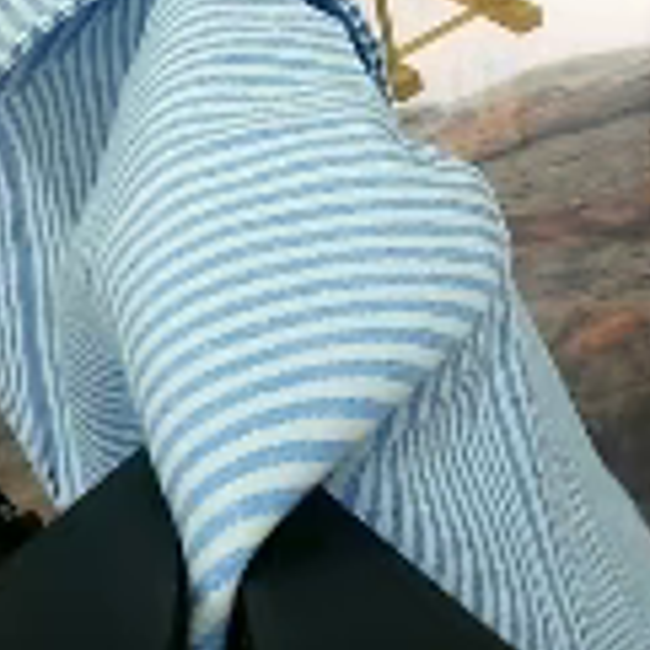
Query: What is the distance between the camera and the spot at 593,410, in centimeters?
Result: 61.1 cm
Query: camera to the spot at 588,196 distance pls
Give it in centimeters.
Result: 73.1 cm
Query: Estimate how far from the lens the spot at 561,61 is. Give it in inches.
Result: 33.1 in
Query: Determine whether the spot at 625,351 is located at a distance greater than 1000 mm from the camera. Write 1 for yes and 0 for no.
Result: 0
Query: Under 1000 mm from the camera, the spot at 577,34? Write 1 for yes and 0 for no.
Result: 1
